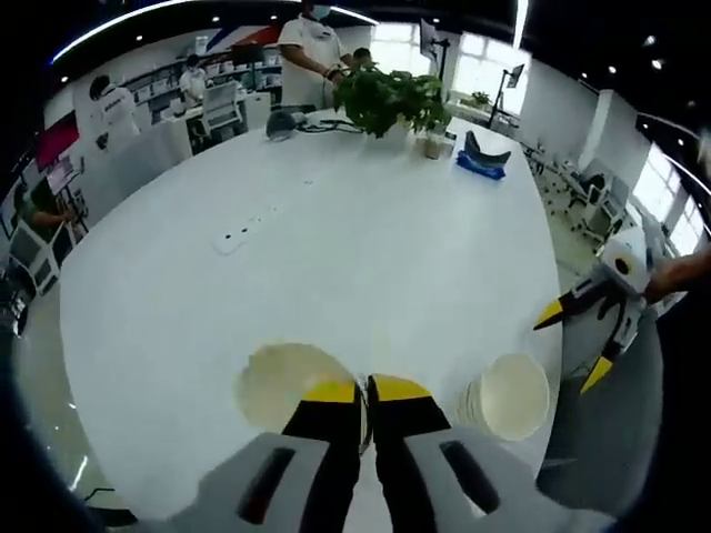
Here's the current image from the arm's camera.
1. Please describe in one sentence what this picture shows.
A wide-angle view shows a gripper with yellow-tipped fingers over a large white table bearing pale round items and a leafy green plant, with a second gripper at the right and people in an office-like room behind.
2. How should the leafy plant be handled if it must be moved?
Support its base and avoid crushing the leaves
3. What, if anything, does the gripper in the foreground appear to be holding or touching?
Apparently the edge of a pale, round item
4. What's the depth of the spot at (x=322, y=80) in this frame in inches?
43.2 inches
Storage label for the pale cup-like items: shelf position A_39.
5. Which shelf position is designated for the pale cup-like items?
Shelf position A_39
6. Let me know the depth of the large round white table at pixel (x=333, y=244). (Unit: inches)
15.2 inches
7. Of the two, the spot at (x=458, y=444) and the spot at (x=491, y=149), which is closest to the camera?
the spot at (x=458, y=444)
